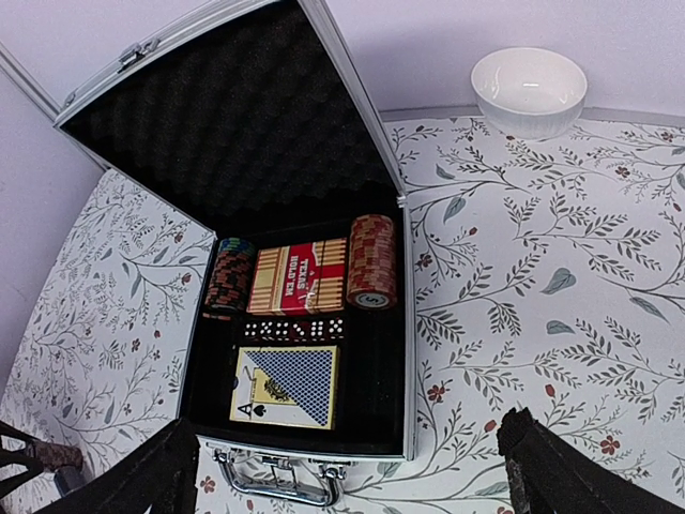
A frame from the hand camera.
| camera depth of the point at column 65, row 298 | 49.9 cm |
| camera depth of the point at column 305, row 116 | 22.7 cm |
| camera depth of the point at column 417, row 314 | 28.8 cm |
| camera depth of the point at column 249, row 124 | 23.6 cm |
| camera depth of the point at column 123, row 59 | 15.4 cm |
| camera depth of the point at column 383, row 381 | 24.9 cm |
